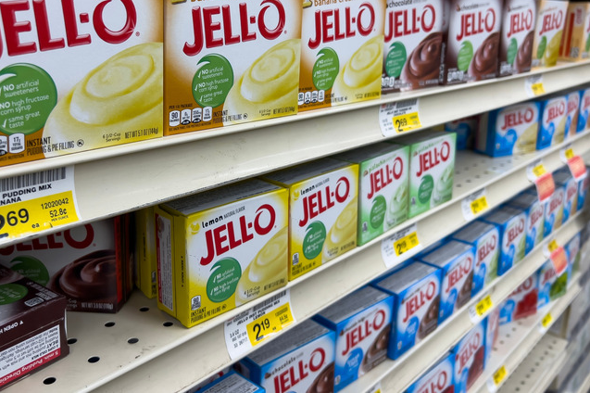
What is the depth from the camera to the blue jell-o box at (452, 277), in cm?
64.7
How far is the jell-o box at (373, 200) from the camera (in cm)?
49.6
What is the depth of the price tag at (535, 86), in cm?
67.8
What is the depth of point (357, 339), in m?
0.522
